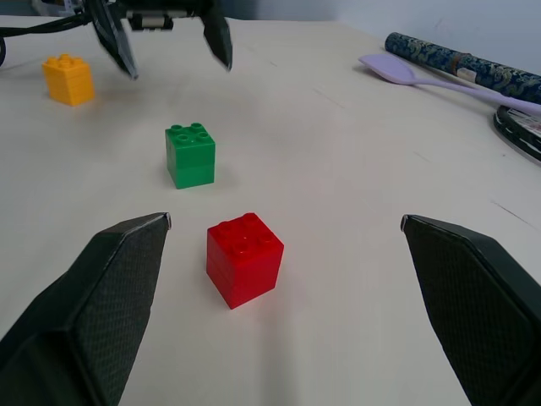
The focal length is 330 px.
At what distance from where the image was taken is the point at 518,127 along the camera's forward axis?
42.4 centimetres

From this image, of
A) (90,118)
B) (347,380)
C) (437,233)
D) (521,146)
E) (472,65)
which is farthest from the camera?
(472,65)

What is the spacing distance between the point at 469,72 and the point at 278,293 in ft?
1.96

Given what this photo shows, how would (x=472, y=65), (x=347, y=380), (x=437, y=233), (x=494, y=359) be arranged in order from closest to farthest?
(x=494, y=359) < (x=437, y=233) < (x=347, y=380) < (x=472, y=65)

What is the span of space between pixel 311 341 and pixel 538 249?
20.4 cm

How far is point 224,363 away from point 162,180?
15.1 centimetres

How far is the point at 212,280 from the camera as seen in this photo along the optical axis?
191 millimetres

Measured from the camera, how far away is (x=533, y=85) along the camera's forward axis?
1.643 ft

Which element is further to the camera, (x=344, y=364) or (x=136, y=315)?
(x=344, y=364)

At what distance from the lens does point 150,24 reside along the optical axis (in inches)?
11.09

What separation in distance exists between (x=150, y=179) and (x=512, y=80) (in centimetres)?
58.1

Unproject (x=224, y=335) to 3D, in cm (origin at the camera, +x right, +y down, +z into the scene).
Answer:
(-2.1, 6.8, 16.6)

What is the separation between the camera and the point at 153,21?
0.28 meters

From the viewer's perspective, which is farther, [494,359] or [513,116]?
[513,116]

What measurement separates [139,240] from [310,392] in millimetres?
114

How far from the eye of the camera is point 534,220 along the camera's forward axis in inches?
10.99

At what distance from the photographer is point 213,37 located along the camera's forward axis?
0.879 feet

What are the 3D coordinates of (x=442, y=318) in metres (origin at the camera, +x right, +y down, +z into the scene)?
(0.042, 0.028, 0.078)

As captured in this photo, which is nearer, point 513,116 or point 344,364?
point 344,364

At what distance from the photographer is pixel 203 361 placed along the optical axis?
153mm

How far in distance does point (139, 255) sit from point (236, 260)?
0.09 meters

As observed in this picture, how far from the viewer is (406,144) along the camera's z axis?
0.37 metres

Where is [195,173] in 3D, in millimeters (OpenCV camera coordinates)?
(-53, -20, 252)
